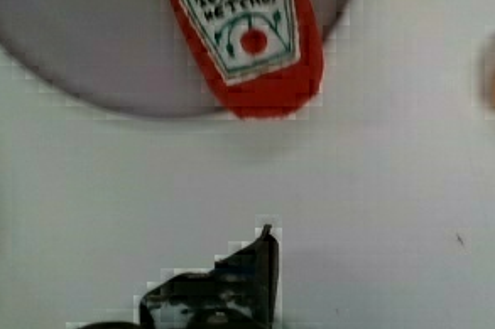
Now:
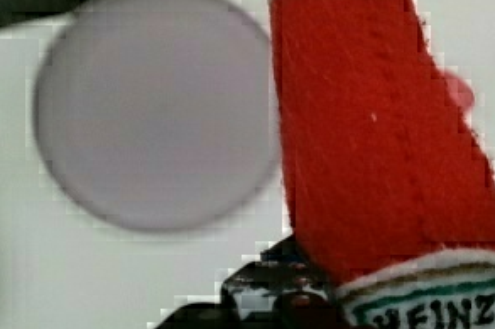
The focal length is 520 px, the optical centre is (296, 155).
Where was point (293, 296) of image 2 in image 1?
on the gripper
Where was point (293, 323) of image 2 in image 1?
on the gripper
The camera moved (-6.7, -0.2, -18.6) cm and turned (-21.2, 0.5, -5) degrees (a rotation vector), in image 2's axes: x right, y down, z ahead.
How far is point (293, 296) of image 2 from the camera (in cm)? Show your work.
In image 1: it moves with the camera, so can't triangulate
Depth by eye ~ 11.1 cm
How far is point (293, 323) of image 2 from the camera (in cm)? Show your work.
In image 1: it moves with the camera, so can't triangulate
Depth by eye ~ 10.1 cm
